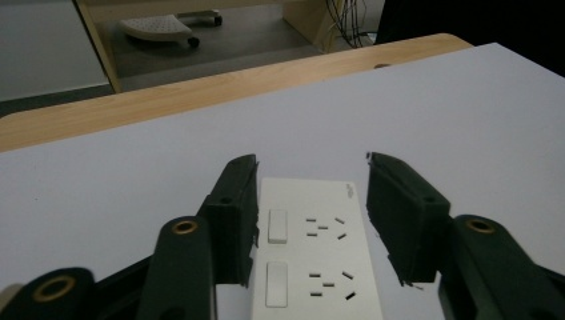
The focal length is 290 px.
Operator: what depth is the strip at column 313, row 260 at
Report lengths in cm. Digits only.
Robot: 20.6
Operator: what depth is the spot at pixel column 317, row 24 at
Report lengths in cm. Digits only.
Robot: 177.8
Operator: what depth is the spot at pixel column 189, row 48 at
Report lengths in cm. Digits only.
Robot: 171.5
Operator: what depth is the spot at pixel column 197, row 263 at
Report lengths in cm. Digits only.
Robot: 5.8
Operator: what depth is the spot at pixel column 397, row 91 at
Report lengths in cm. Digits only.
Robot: 41.9
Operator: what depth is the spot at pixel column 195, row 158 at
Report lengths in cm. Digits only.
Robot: 29.6
